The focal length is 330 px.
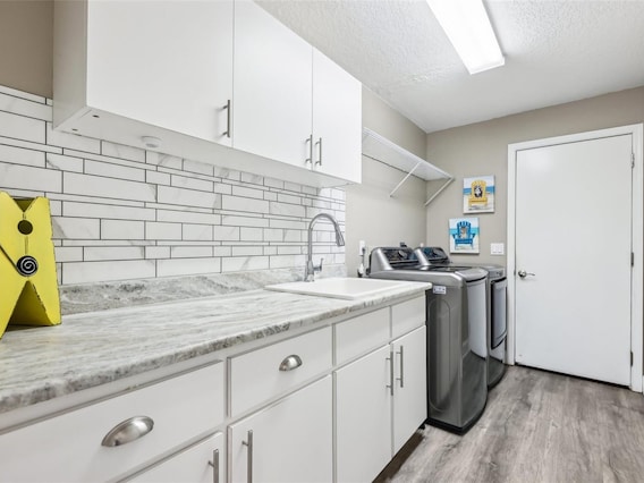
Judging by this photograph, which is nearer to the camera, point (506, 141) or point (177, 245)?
point (177, 245)

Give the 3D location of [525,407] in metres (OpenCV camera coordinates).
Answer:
(1.41, 1.15, 2.25)

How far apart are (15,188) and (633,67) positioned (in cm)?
350

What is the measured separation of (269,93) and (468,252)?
2670mm

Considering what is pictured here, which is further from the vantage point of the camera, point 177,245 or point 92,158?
point 177,245

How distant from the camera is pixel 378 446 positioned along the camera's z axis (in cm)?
145

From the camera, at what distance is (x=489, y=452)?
1.75 m

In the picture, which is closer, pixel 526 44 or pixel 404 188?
pixel 526 44

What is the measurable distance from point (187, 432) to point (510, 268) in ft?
10.2

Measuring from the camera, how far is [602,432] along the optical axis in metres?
1.94

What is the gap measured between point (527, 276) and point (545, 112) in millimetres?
1481

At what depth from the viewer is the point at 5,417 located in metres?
0.52

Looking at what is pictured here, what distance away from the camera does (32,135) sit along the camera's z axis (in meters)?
1.04

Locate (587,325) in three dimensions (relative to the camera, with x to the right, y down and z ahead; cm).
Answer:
(221, 70, 270)

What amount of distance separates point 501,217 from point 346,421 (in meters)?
2.65

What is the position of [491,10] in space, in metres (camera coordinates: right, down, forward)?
(0.90, -1.23, 1.74)

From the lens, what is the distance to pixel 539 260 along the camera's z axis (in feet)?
9.56

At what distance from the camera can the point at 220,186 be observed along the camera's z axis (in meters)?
1.54

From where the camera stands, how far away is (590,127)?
2724 millimetres

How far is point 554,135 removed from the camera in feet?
9.43

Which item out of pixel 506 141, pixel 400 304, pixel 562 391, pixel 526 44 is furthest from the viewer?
pixel 506 141

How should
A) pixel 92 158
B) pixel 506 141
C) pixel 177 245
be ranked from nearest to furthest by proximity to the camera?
pixel 92 158
pixel 177 245
pixel 506 141

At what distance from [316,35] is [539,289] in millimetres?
2748
